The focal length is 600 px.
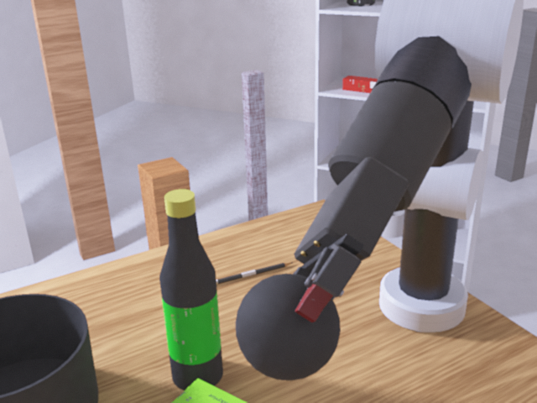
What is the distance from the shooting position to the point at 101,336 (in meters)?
0.770

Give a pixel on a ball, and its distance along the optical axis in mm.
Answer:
(284, 330), 350 mm

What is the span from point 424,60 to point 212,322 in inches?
14.38

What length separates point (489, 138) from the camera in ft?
6.307

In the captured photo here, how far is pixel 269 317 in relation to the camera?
35.4 centimetres

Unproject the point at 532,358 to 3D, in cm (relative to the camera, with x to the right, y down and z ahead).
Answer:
(31.2, 18.6, 71.1)

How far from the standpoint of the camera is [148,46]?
435.7cm

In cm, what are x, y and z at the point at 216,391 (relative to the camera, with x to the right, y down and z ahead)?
(-5.6, 20.1, 63.7)

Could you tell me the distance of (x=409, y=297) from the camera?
0.768 metres

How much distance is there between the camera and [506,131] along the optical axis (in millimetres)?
3047

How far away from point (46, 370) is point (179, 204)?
0.289 metres

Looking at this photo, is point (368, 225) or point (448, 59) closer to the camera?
point (368, 225)

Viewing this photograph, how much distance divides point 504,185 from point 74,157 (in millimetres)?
2095

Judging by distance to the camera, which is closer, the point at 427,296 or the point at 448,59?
the point at 448,59

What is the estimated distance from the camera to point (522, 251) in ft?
8.195

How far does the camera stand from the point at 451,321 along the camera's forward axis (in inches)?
29.72

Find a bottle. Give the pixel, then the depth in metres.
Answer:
[190,297], 0.620 metres

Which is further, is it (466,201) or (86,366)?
(466,201)

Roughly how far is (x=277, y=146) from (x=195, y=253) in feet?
10.055
